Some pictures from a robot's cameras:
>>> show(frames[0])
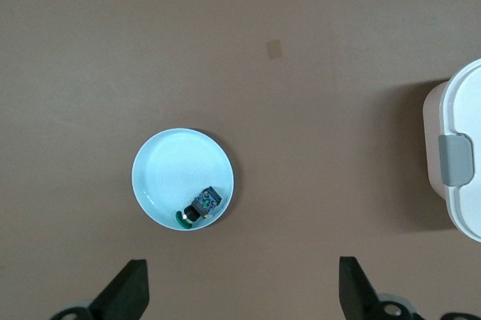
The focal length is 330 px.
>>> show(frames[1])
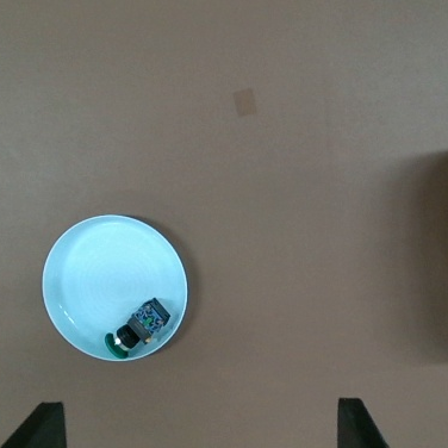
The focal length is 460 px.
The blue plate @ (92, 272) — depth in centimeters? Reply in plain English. The distance from the camera to the blue plate @ (92, 272) comes out to 59.1 centimeters.
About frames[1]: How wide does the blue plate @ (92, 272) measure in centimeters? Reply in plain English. The blue plate @ (92, 272) has a width of 18.8 centimeters.
